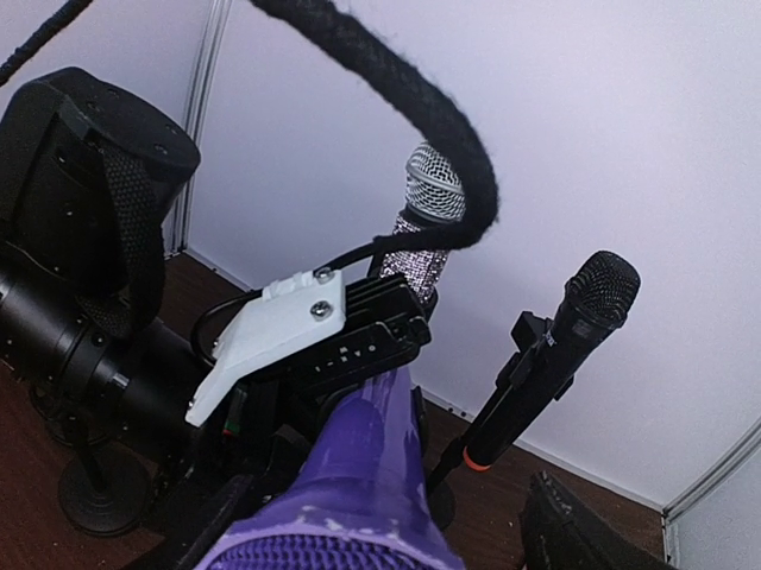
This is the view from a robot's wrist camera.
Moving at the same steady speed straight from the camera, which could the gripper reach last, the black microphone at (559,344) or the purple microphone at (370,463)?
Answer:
the black microphone
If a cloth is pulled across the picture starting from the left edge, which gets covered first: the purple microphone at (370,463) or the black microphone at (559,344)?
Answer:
the purple microphone
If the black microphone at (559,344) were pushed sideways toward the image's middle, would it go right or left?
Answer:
left
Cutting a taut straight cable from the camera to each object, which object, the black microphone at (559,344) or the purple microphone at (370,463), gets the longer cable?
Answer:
the black microphone
